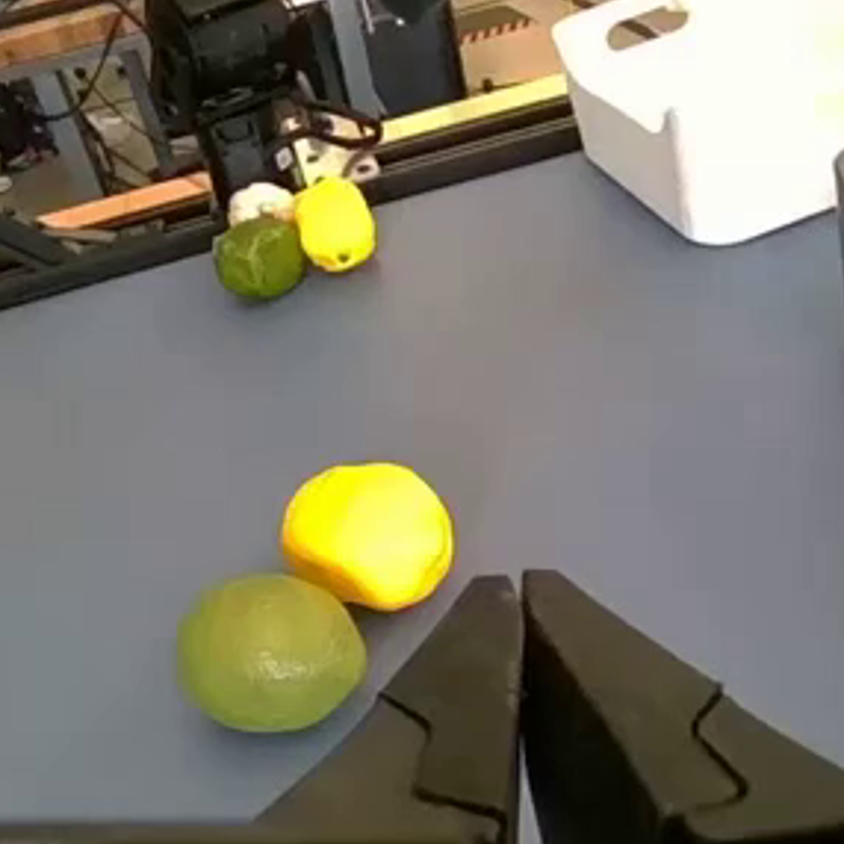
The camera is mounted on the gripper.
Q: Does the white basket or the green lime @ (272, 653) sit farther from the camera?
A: The white basket
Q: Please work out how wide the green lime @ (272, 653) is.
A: 5.6 centimetres
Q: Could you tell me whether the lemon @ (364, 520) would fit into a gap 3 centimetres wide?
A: No
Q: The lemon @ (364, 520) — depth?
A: 31.8 centimetres
